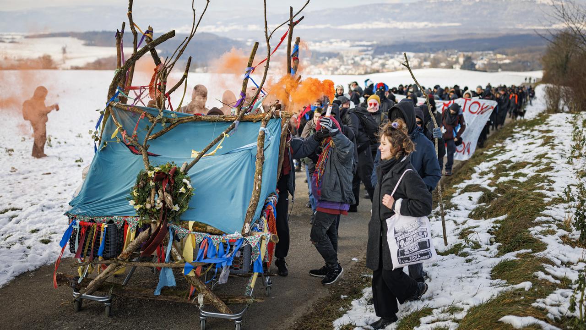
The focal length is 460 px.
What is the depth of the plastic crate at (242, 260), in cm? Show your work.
Endpoints: (245, 245), (245, 274)
Actual size ≈ 28.6 cm
Apparent size = 274 - 245 = 29 px
Distance from the camera = focal length · actual size / apparent size = 460 · 28.6 / 29 = 453.7 cm
